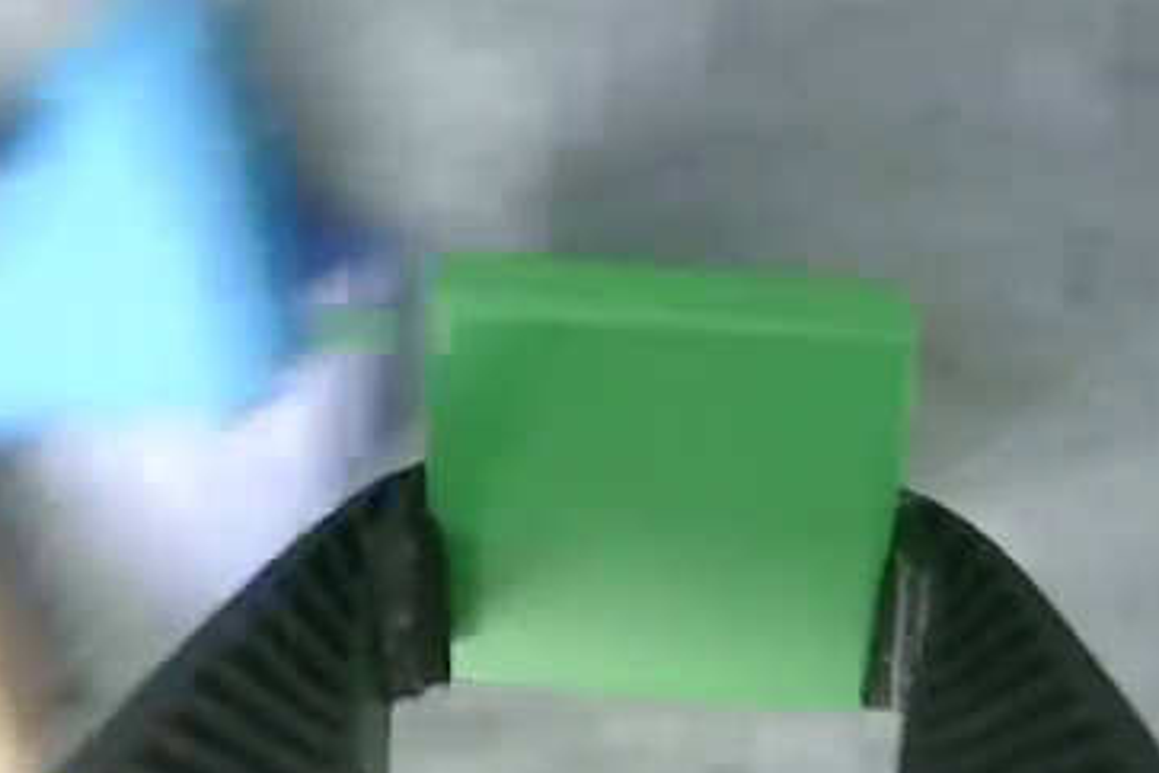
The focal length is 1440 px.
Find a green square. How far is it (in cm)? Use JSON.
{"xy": [662, 464], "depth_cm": 11.1}
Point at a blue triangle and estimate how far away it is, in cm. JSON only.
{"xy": [84, 257], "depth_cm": 11.0}
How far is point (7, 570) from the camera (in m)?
0.137
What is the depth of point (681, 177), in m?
0.121
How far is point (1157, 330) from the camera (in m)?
0.126
